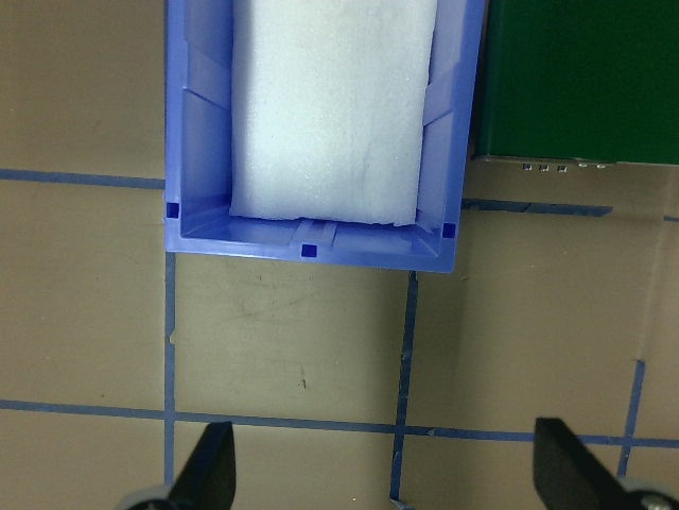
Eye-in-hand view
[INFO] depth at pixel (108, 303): 19 inches
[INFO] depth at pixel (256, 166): 17 inches
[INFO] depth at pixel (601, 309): 19 inches
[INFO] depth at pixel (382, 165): 17 inches
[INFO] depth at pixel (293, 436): 20 inches
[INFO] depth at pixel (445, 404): 20 inches
